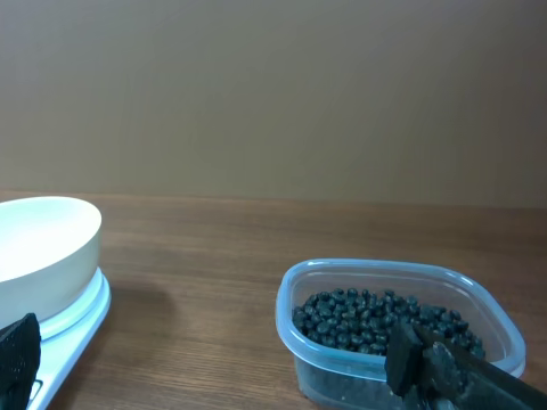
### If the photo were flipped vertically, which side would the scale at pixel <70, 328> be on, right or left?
left

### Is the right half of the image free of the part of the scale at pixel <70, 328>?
yes

